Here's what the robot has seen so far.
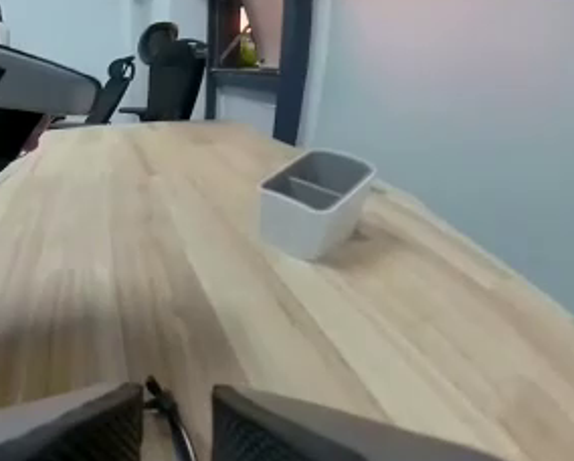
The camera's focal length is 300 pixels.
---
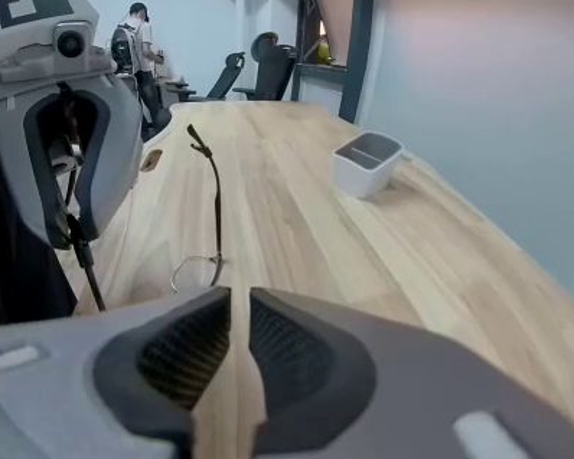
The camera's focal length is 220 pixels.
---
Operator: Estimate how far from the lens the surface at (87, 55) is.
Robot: About 70 mm.
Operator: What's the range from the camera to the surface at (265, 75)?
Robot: It's 1000 mm away.
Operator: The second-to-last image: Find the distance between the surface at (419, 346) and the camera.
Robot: It's 260 mm away.
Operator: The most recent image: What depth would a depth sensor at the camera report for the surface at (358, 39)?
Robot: Looks like 931 mm.
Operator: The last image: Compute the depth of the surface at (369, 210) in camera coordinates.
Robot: Maybe 383 mm.
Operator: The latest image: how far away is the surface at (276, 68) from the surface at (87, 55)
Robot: Looks like 1262 mm.
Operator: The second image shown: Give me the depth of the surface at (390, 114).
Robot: About 1043 mm.
